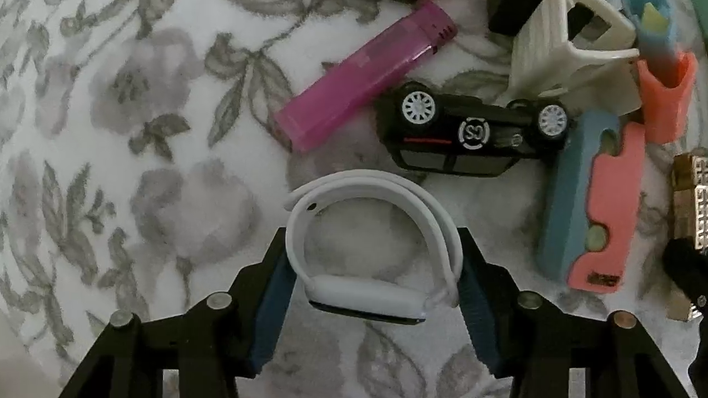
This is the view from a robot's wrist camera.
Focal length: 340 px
> The black toy car at [428, 131] is how far from the flowered bedspread at [110, 164]? No need to be exact.
They're about 15 cm apart.
> I need to know which of the black toy car and the purple lighter is farther from the camera.
The purple lighter sits farther back.
> Before I pick it up, is the black toy car wider than 4 cm?
no
> Guess how far the flowered bedspread is from the lens. No need to be exact.
Maybe 13 cm.
